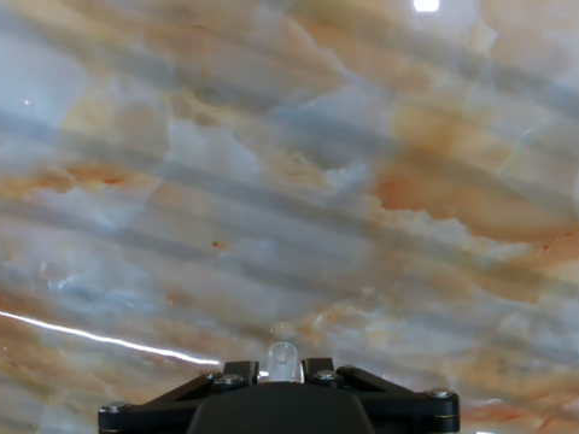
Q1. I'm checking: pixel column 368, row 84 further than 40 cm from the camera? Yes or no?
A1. no

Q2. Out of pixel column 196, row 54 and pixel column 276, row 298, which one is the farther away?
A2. pixel column 276, row 298

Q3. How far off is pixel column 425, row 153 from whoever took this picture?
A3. 22.2 cm

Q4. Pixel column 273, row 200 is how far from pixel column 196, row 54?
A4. 6.8 cm

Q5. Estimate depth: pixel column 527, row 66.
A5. 20.2 cm

